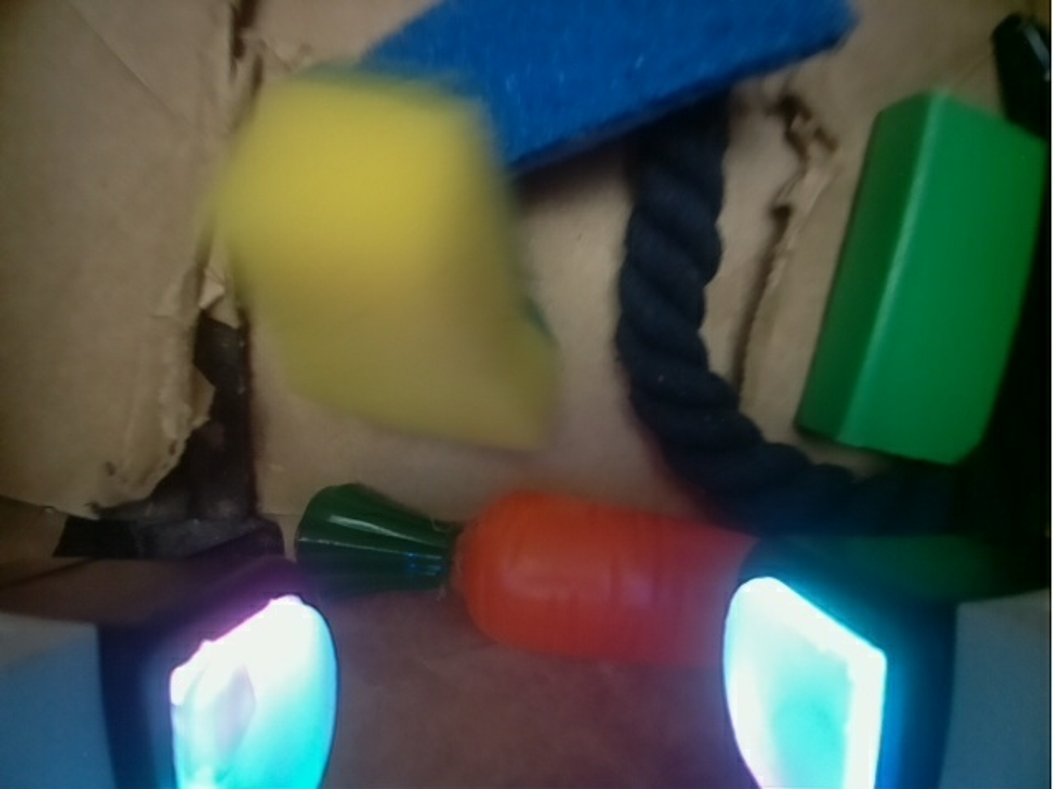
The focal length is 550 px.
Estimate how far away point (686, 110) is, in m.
0.09
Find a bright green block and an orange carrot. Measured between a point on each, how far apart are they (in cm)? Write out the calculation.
Bright green block: at (913, 281), depth ≈ 8.5 cm
Orange carrot: at (601, 577), depth ≈ 9.2 cm
Gap in the image plane ≈ 7.1 cm
Depth gap = 9.2 - 8.5 = 0.7 cm
Distance = √(gap in the image plane² + depth gap²) = √(7.1² + 0.7²) = 7.1 cm
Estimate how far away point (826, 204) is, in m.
0.10
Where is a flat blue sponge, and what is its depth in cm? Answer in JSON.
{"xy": [607, 64], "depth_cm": 7.4}
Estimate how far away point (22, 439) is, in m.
0.11
